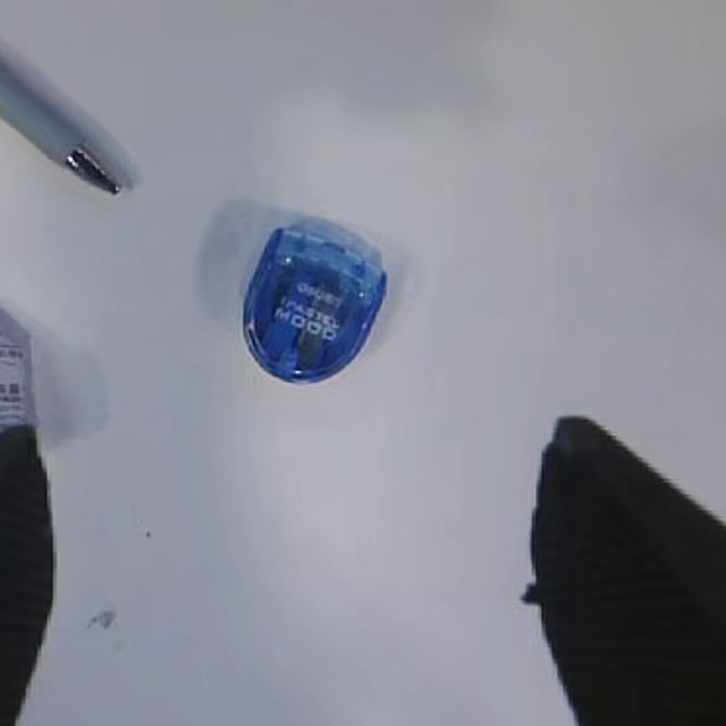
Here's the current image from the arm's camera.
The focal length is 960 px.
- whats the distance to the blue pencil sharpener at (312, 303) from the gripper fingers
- 14.6 centimetres
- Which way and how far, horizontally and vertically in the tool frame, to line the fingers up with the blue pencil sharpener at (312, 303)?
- right: 1.0 centimetres, down: 5.1 centimetres
